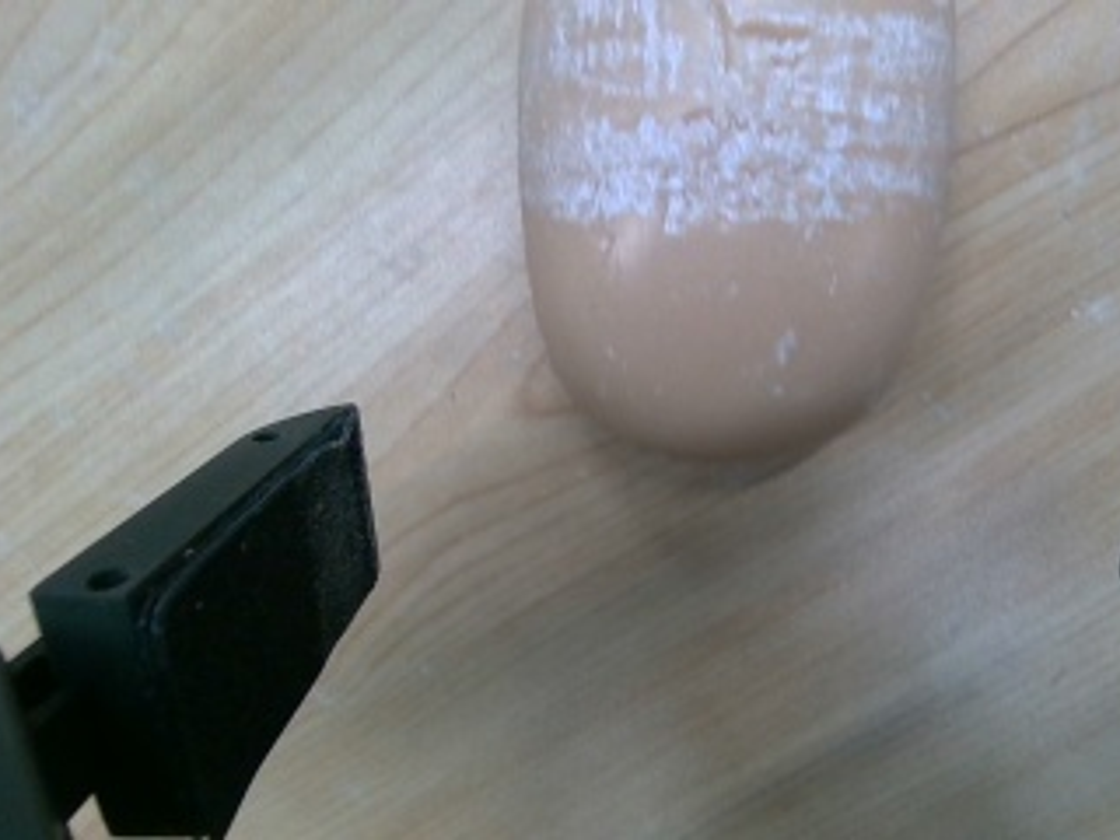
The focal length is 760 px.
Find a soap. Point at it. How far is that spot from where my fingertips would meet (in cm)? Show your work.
Where the fingertips would meet: at (737, 463), depth ≈ 11.2 cm
Soap: at (733, 211), depth ≈ 9.2 cm
Forward = object depth − fingertip depth = 9.2 − 11.2 = -2.0 cm
Right of the fingertips ≈ -0.2 cm
Down from the fingertips ≈ -3.2 cm
Distance = √(forward² + right² + down²) = √((-2.0)² + (-0.2)² + (-3.2)²) = 3.8 cm
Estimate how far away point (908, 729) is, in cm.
13.1
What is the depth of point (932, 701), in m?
0.13
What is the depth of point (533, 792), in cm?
13.5
